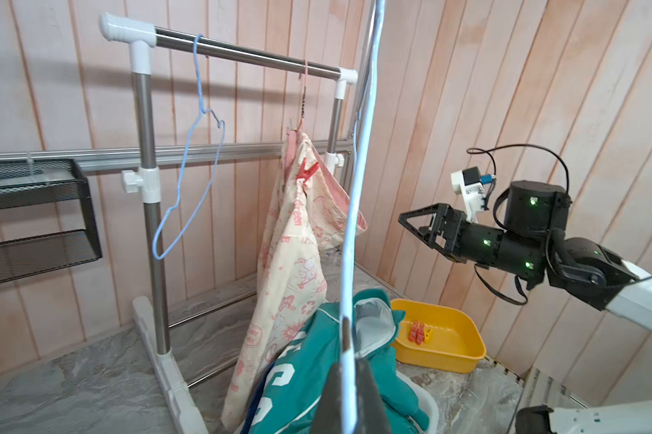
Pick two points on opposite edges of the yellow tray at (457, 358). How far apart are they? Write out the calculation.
Physical size ~ 17.0 cm
Opposite edges: (431, 367), (442, 306)
Size in pixels = sqrt((442 - 431)**2 + (367 - 306)**2) = 62 px
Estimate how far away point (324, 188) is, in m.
0.541
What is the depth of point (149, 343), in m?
0.597
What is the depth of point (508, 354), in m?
0.824
